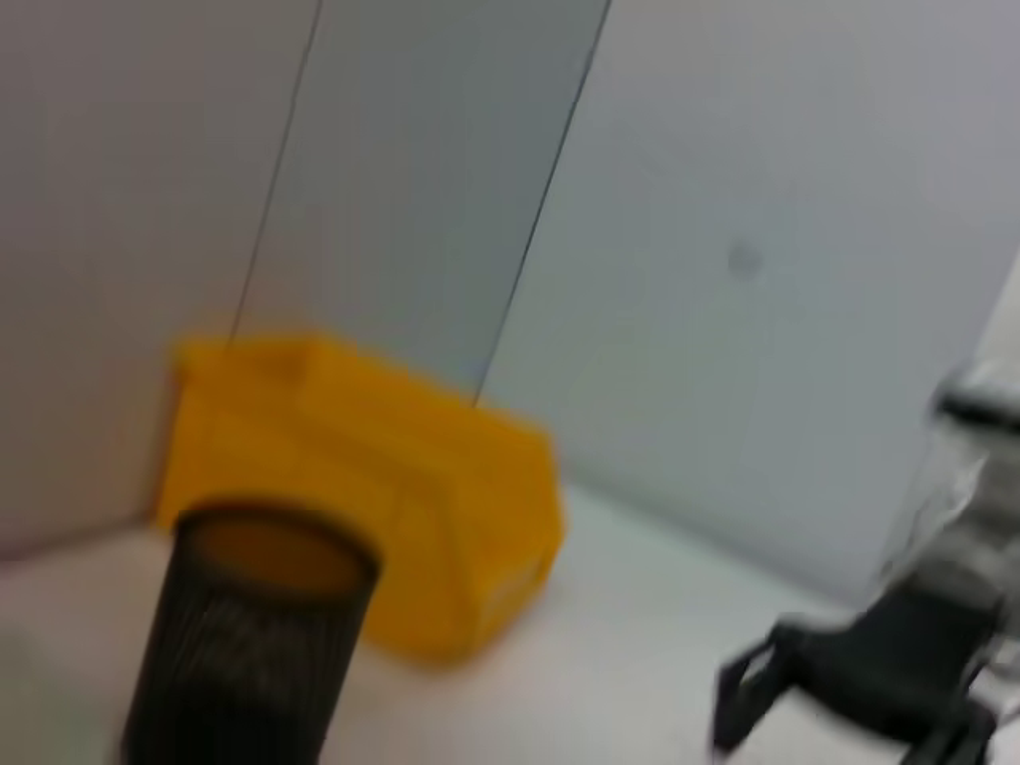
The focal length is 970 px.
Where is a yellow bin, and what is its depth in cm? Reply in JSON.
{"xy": [306, 421], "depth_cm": 50.6}
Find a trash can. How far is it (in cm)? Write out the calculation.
Position in the image: (235, 660)
Endpoints: (155, 622), (347, 669)
Size in pixels = sqrt((347 - 155)^2 + (669 - 622)^2) = 198 px
Actual size: about 7.4 cm
Distance from the camera = focal length * actual size / size in pixels = 970 * 7.4 / 198 = 36.3 cm
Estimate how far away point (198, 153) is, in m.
0.494
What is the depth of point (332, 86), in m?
0.567
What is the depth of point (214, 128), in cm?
49.8
